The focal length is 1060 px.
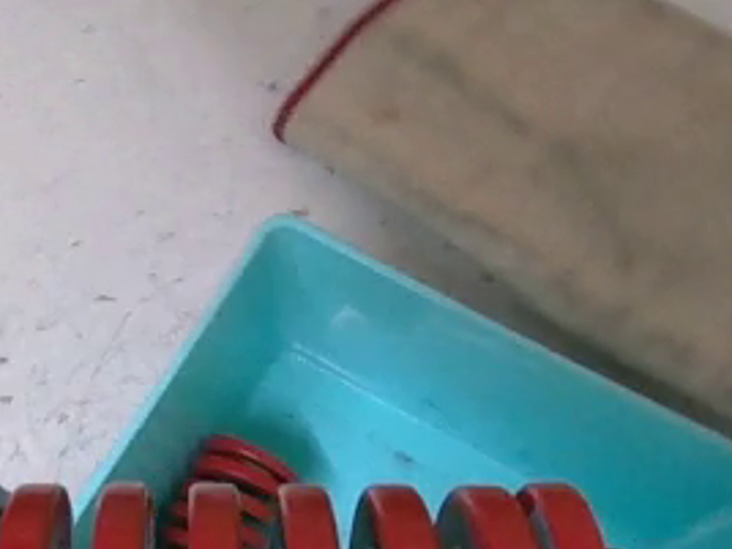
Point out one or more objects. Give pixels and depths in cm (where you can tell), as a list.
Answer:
- glove [681, 187]: 35.0 cm
- smaller spring [236, 479]
- bin [544, 419]: 28.9 cm

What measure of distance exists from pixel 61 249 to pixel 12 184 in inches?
1.24

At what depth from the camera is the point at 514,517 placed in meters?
0.085

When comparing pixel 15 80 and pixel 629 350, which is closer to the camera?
pixel 629 350

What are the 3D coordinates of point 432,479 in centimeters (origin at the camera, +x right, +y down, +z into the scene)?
(1.9, 6.0, 31.9)

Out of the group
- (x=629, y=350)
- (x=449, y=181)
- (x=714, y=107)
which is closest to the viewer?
(x=629, y=350)

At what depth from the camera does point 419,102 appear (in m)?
0.358

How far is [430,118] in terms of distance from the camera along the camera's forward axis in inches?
13.97

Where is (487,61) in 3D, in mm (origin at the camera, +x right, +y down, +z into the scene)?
(40, -73, 367)

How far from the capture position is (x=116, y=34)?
0.378m

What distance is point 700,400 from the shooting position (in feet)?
1.042

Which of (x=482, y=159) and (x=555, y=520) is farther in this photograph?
(x=482, y=159)

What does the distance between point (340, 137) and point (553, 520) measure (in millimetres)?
275

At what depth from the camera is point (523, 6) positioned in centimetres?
38.0

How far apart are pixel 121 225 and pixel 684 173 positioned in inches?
7.18

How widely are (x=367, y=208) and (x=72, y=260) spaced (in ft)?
0.325

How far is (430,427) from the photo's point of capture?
32.5cm

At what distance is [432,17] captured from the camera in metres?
0.373
